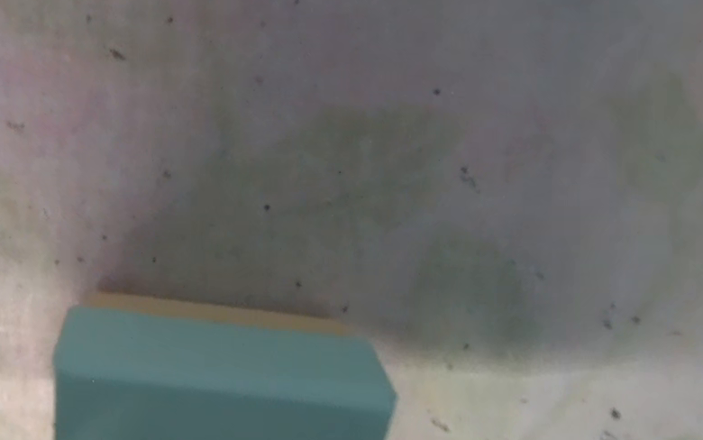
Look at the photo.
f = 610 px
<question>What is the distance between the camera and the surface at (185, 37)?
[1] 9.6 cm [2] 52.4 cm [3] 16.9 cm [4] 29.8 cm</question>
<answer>[1]</answer>
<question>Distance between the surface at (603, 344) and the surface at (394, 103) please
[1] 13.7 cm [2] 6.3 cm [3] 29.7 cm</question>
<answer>[2]</answer>
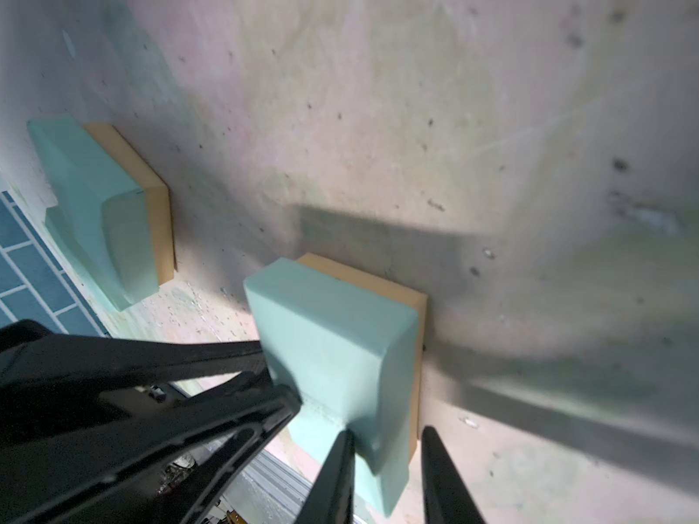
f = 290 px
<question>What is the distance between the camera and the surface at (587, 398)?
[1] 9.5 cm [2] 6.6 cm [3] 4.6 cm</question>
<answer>[2]</answer>
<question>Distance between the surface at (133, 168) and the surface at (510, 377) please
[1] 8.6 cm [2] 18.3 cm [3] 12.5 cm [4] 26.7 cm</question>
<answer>[2]</answer>
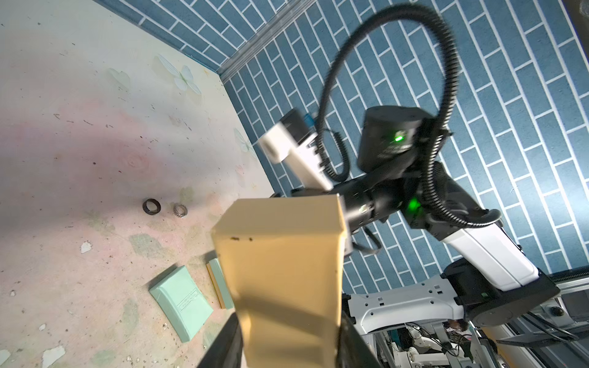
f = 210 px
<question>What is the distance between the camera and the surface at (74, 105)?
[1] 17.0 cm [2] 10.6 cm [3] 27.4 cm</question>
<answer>[3]</answer>
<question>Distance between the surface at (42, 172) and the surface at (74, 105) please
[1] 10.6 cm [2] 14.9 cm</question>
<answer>[1]</answer>
